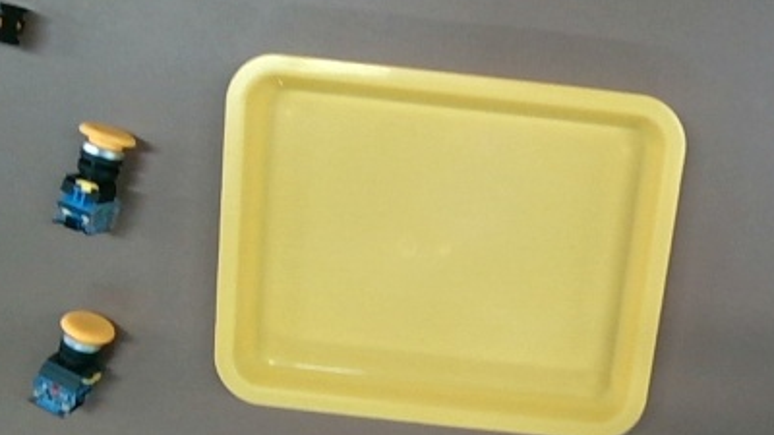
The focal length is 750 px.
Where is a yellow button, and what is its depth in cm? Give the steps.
Position in the image: (84, 325)
Edges: (60, 321), (115, 334)
Size in the image = √((115 − 60)² + (334 − 321)²) = 57 px
True size ≈ 4.2 cm
Depth = focal length × true size / size in the image = 750 × 4.2 / 57 = 55.3 cm
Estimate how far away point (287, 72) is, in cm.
54.5
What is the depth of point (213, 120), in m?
0.577
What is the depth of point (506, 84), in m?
0.546
